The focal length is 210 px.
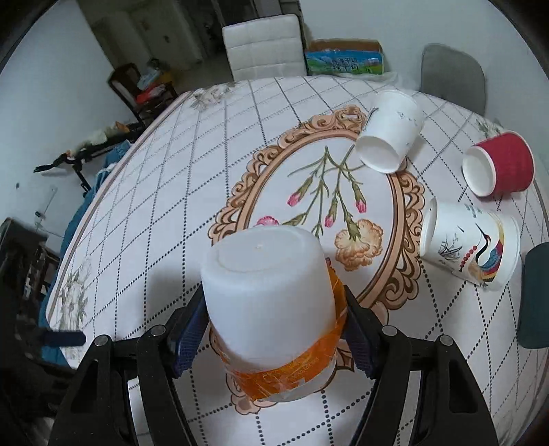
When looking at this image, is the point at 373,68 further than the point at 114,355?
Yes

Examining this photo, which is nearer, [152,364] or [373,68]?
[152,364]

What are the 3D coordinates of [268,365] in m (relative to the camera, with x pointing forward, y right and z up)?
(0.075, -0.002, -0.055)

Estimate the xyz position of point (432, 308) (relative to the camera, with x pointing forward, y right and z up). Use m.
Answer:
(0.134, 0.137, -0.065)

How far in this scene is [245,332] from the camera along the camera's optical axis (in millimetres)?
74

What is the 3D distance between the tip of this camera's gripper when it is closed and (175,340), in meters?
0.074

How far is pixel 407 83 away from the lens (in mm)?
437

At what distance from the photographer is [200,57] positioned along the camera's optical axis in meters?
2.776

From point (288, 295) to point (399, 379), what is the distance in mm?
50

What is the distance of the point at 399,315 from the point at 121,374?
7.34 inches

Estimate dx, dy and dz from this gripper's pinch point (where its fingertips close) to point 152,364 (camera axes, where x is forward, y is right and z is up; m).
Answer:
(-0.077, -0.041, -0.007)

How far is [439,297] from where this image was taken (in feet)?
0.445

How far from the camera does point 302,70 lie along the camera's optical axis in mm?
605

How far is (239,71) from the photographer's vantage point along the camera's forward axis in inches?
26.10

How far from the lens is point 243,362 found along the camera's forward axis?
0.077 metres

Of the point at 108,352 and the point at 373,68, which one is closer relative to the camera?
the point at 108,352

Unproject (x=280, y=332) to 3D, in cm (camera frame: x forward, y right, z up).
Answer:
(7.3, 0.3, -3.8)

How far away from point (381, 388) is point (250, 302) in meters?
0.054

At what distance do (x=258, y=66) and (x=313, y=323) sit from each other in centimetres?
88.0

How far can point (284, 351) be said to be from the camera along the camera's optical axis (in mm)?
74

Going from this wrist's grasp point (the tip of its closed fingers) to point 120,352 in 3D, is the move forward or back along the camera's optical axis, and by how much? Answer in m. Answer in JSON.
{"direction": "back", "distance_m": 0.072}

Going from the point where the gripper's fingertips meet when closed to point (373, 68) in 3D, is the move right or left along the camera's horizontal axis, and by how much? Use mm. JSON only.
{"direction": "right", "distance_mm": 319}

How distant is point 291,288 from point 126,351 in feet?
0.237

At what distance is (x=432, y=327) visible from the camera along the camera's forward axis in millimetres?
126

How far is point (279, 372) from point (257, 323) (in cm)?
2.7
